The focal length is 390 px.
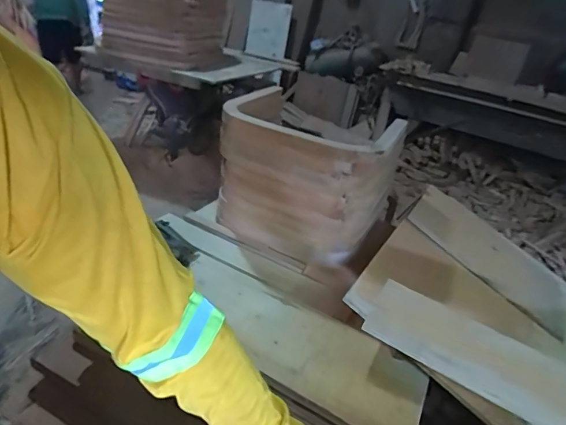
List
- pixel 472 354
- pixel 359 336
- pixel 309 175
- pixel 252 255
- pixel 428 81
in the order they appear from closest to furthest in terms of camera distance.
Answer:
pixel 472 354 < pixel 359 336 < pixel 309 175 < pixel 252 255 < pixel 428 81

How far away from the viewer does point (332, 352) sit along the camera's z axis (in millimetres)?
1024

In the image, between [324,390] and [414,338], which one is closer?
[414,338]

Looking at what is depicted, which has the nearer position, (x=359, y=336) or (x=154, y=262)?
(x=154, y=262)

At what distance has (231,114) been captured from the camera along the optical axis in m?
1.205

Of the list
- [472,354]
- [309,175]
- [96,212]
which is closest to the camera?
[96,212]

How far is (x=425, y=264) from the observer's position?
121.2cm

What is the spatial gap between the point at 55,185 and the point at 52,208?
1.4 centimetres

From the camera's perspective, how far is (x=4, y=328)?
1.409 metres

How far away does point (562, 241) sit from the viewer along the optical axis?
2130 millimetres

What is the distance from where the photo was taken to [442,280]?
1187 mm

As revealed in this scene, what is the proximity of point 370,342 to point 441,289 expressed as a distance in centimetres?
30.4

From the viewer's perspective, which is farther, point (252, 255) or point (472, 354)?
point (252, 255)

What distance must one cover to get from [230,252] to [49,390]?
27.84 inches

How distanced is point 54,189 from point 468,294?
1.217 meters

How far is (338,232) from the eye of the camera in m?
1.299

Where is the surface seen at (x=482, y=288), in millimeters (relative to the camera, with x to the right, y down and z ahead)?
(619, 236, 1218)

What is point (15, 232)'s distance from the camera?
0.742ft

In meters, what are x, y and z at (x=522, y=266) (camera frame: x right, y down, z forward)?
(0.922, 0.208, 1.510)

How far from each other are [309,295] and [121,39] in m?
1.589

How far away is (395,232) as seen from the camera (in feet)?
4.663

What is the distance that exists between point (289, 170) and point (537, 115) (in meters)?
2.073

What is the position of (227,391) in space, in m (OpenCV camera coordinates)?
(-0.058, 0.188, 0.414)
